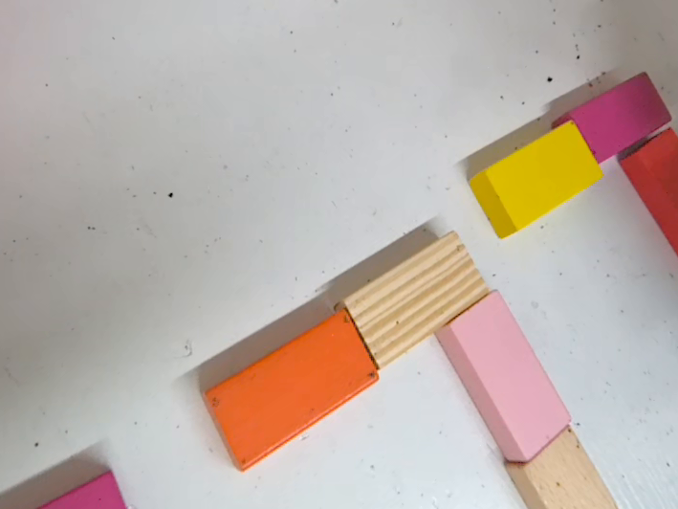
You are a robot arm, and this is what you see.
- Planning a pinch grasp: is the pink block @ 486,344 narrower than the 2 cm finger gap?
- No
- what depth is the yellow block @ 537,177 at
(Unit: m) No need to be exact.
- 0.29 m
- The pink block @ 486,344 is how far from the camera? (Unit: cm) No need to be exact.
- 26 cm
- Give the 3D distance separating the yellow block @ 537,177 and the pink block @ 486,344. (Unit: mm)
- 80 mm
